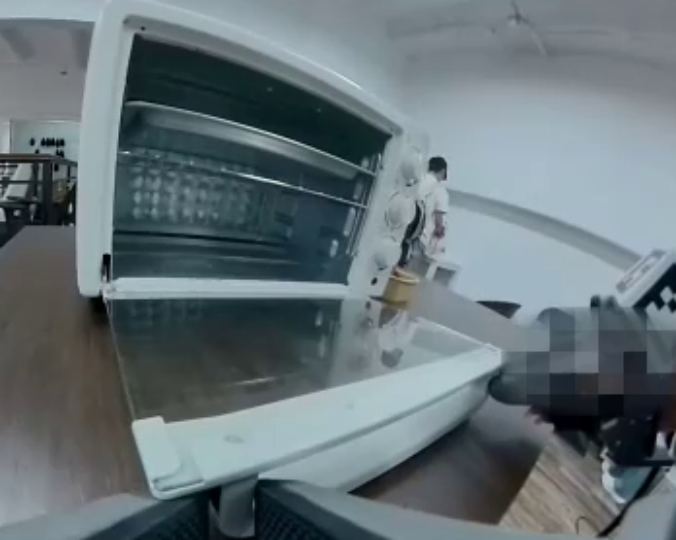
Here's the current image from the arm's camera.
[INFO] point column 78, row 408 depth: 4.3 inches.
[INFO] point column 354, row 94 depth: 12.9 inches.
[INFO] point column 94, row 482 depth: 3.0 inches.
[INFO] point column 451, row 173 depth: 131.1 inches.
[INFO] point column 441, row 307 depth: 26.6 inches.
